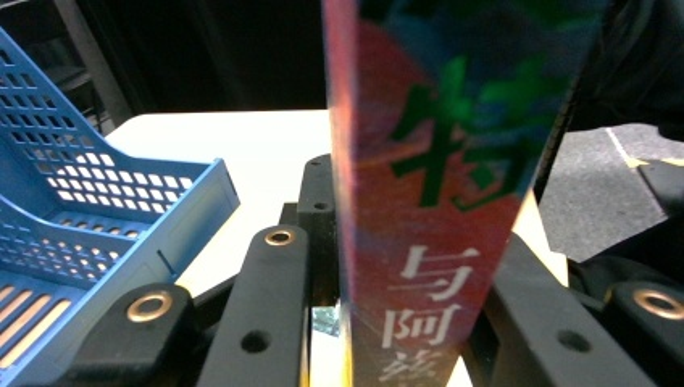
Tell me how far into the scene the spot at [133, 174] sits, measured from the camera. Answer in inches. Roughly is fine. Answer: 12 inches
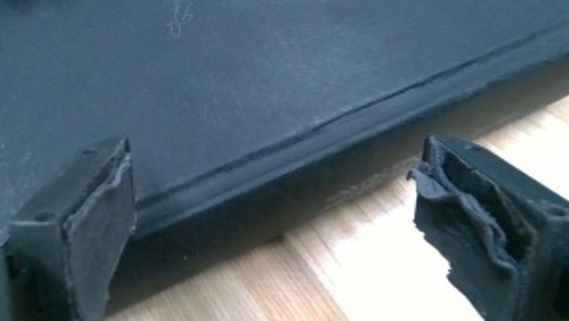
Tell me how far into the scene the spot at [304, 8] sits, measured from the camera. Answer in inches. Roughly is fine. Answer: 6 inches
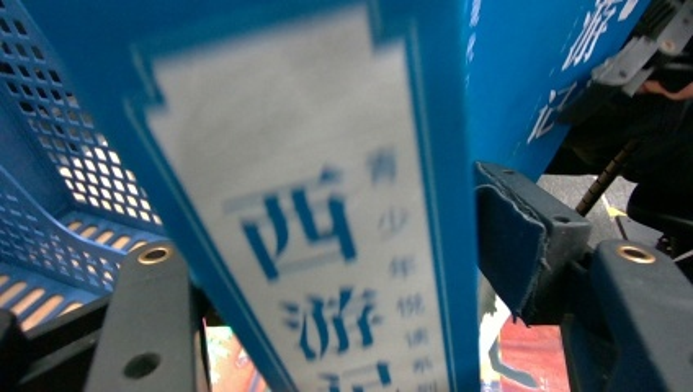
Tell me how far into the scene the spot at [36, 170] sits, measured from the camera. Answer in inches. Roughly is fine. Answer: 14 inches
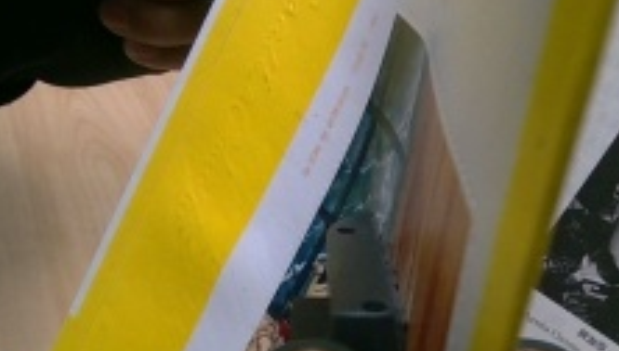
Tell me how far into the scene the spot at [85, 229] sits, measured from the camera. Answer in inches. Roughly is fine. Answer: 13 inches
